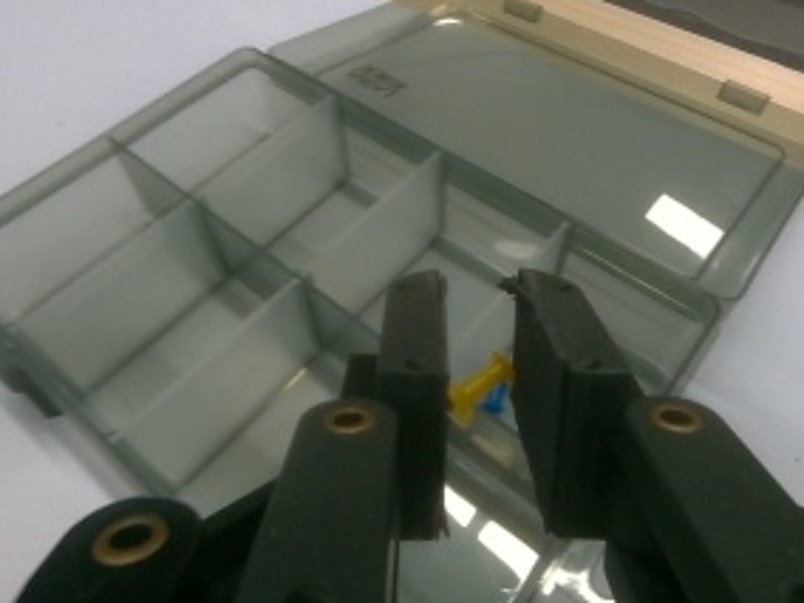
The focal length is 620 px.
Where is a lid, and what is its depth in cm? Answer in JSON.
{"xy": [655, 148], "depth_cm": 25.8}
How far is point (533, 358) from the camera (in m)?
0.085
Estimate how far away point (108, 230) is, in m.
0.229
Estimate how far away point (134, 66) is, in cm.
30.1
